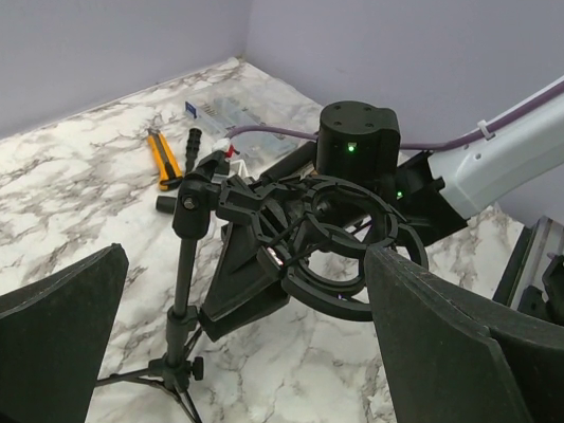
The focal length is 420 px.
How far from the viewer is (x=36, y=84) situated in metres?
0.621

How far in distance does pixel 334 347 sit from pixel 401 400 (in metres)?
0.406

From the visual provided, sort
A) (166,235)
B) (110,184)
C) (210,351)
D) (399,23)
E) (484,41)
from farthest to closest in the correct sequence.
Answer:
(399,23) → (484,41) → (110,184) → (166,235) → (210,351)

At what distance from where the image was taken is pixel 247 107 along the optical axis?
32.82 inches

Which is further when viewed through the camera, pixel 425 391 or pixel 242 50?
pixel 242 50

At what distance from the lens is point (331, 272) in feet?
1.926

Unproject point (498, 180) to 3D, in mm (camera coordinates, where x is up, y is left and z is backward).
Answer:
(27, -185, -359)

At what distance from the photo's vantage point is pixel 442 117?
80.5cm

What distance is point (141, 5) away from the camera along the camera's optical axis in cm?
69.5

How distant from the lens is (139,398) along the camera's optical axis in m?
0.411

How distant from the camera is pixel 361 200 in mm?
280

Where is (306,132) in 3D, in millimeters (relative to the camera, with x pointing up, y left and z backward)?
(156, -47, -820)

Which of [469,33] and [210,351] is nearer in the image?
[210,351]

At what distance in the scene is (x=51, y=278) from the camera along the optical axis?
0.108 m

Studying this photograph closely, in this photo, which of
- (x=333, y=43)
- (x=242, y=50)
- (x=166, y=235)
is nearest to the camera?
(x=166, y=235)

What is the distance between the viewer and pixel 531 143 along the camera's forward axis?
336mm

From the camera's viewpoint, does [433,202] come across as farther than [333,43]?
No

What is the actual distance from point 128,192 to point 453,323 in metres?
0.579

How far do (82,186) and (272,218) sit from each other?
44.3 centimetres

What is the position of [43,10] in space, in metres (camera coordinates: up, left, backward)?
(0.287, 0.339, -0.568)

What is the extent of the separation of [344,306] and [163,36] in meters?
0.724

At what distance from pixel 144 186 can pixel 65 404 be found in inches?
21.40

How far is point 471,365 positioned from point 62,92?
2.444ft
